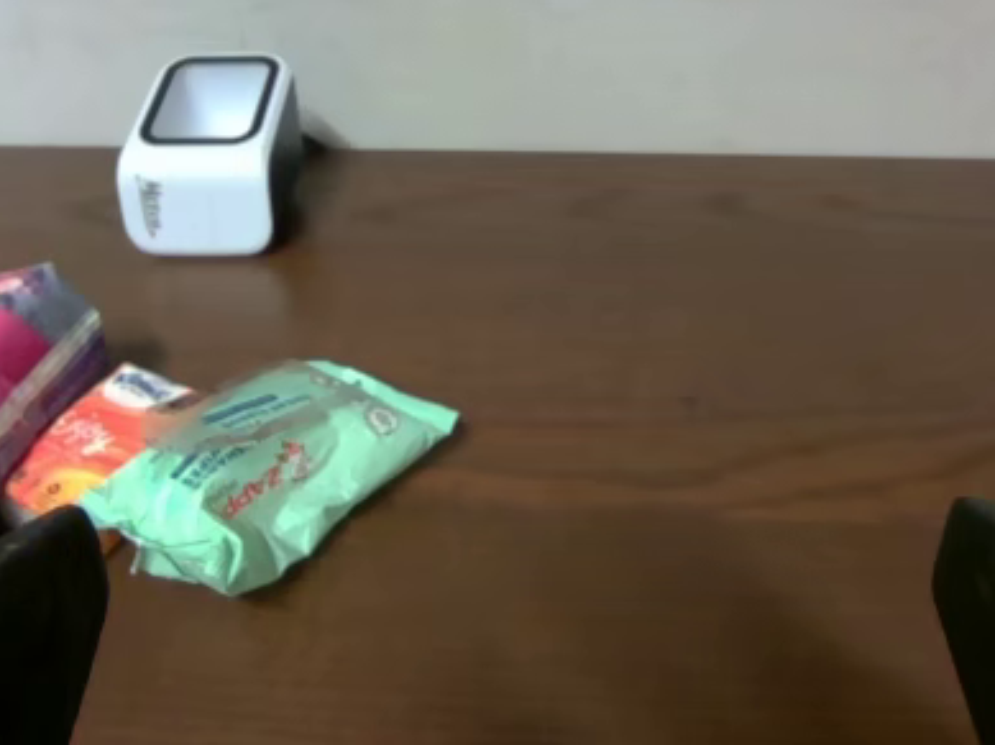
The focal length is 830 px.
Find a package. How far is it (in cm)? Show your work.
Position in the image: (267, 459)
Opposite edges: (134, 567), (359, 373)
Apparent span = sqrt((359 - 134)^2 + (567 - 373)^2) = 297 px
Real span: about 11.1 cm
Depth = focal length * real span / apparent span = 830 * 11.1 / 297 = 31.0 cm
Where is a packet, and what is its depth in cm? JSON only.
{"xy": [90, 441], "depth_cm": 31.5}
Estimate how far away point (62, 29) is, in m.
0.583
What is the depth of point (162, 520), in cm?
27.4
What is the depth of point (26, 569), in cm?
7.9
